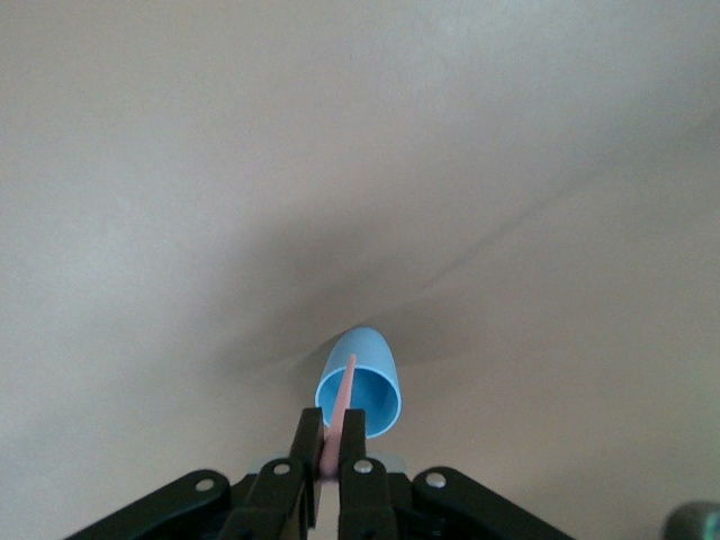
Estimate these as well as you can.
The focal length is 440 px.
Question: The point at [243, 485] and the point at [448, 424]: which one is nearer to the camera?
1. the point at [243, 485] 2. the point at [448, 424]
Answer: 1. the point at [243, 485]

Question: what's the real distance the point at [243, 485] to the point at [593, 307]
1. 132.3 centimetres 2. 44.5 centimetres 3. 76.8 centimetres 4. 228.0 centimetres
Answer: 2. 44.5 centimetres

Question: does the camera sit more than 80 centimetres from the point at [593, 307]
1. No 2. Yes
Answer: 1. No

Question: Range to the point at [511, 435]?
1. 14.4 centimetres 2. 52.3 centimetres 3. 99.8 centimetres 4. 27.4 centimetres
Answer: 2. 52.3 centimetres

